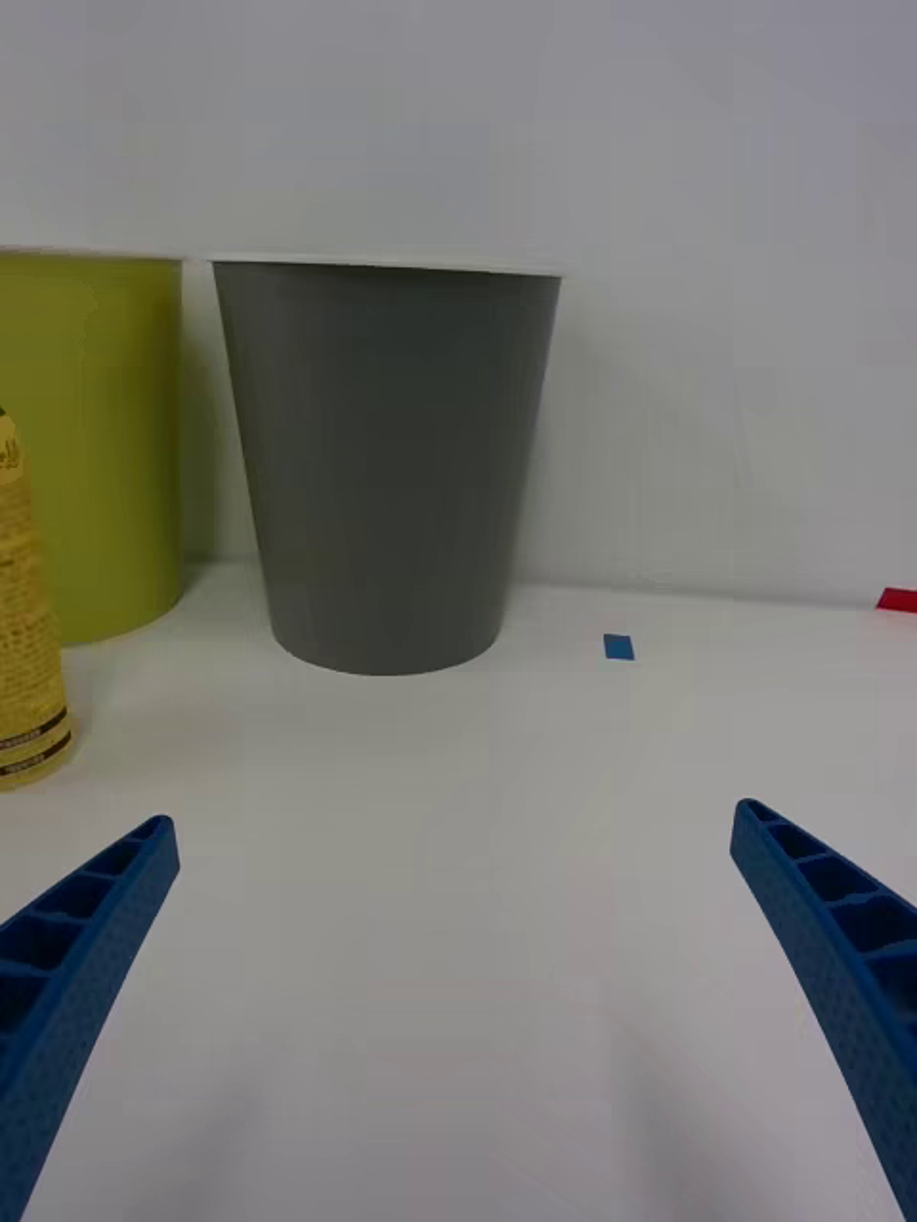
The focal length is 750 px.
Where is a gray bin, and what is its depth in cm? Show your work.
Location: (386, 457)
Opposite edges: (369, 675), (386, 265)
Apparent span = sqrt((386 - 369)^2 + (675 - 265)^2) = 410 px
Physical span: about 23.1 cm
Distance = focal length * physical span / apparent span = 750 * 23.1 / 410 = 42.3 cm
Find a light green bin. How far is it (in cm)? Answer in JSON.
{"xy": [88, 442], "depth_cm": 43.0}
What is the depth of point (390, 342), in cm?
36.8
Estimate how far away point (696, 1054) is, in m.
0.241
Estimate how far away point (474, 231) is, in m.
0.516
